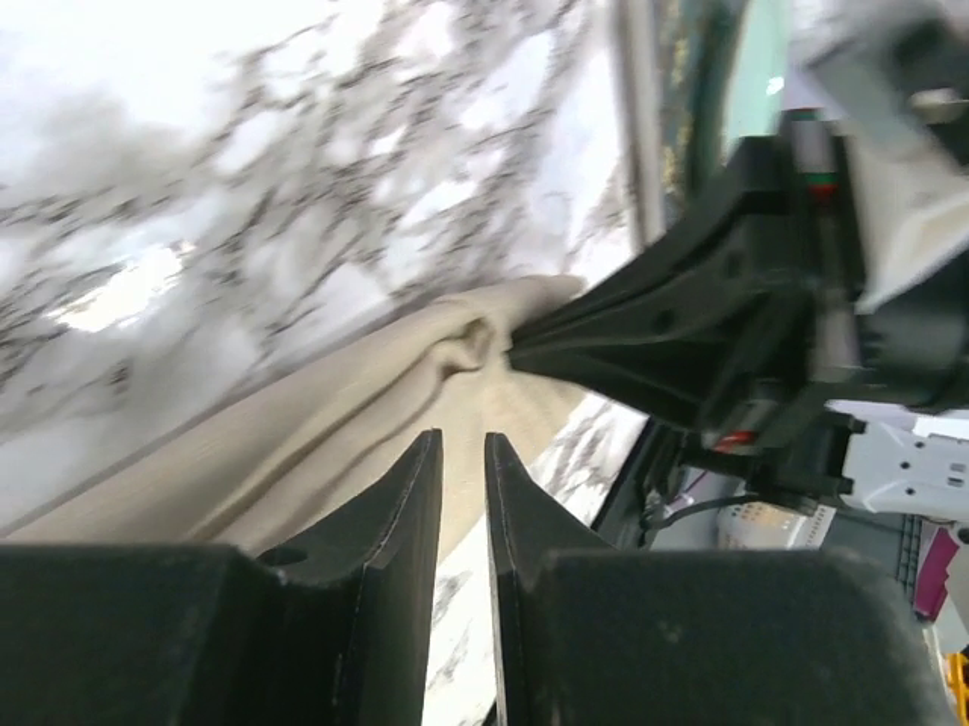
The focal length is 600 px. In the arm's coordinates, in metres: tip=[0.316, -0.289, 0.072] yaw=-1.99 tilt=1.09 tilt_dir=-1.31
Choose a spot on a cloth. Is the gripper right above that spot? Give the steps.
Cloth: at (280, 457)
Going straight down, the gripper lands at: (339, 411)
Error right in the image ≈ -0.021 m
Error up in the image ≈ -0.008 m
Image right, in the arm's axes = (cos(yaw), sin(yaw)) = (cos(-1.99), sin(-1.99)) = (-0.407, -0.913)
Image up, in the arm's axes = (-sin(yaw), cos(yaw)) = (0.913, -0.407)
Move = error right × image right + error up × image up = -0.021 × (-0.407, -0.913) + (-0.008) × (0.913, -0.407) = (0.001, 0.022) m
Target = tip + move = (0.316, -0.289) + (0.001, 0.022) = (0.317, -0.267) m
Distance to move = √(0.001² + 0.022²) = 0.022 m
Lined up (within 0.02 m)? 0.022 ≥ 0.02, so no
